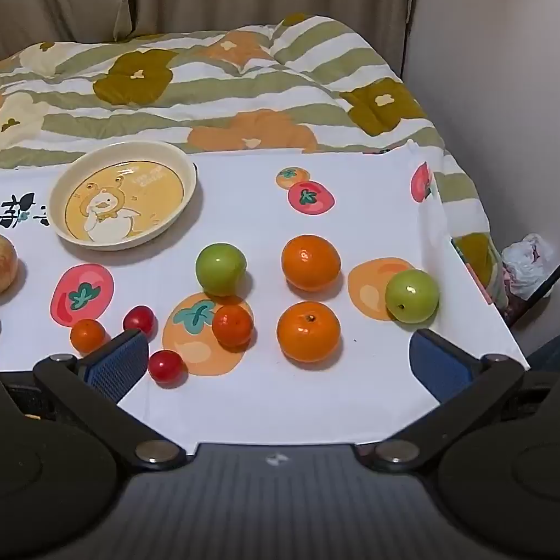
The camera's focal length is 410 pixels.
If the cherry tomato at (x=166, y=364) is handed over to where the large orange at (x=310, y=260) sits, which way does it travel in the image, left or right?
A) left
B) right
B
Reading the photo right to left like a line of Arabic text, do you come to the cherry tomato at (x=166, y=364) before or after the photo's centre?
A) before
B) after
B
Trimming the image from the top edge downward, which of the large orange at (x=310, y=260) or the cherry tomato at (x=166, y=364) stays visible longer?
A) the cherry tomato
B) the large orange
A
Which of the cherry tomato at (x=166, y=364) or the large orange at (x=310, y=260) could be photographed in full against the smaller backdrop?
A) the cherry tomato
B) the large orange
A
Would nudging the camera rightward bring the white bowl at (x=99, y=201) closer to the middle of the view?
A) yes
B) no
B
